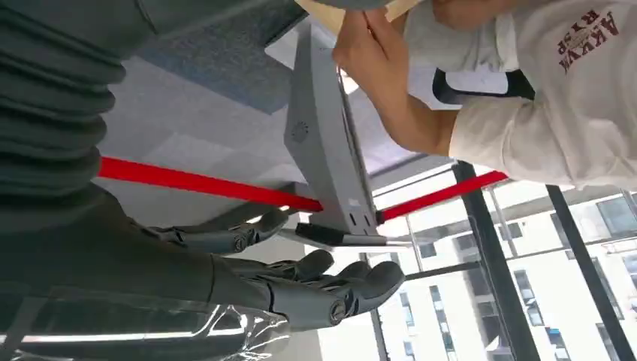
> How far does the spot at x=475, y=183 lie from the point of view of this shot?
51.9 inches
